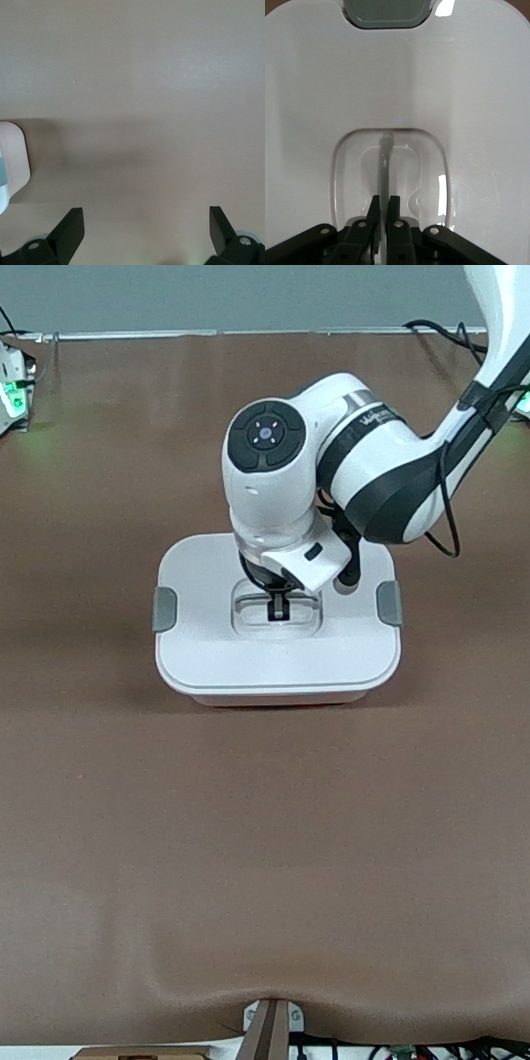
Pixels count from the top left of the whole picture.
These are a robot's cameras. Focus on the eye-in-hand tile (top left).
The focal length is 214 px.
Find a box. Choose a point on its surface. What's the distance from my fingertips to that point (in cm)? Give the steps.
Where the fingertips would meet: at (146, 211), depth ≈ 16.4 cm
Box: at (5, 160), depth ≈ 49.9 cm
Forward = object depth - fingertip depth = 49.9 - 16.4 = 33.5 cm
Right of the fingertips ≈ -35.6 cm
Down from the fingertips ≈ 0.4 cm
Distance = √(forward² + right² + down²) = √(33.5² + (-35.6)² + 0.4²) = 48.9 cm
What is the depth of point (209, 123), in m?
0.596
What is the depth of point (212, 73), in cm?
56.8
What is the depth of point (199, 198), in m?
0.643
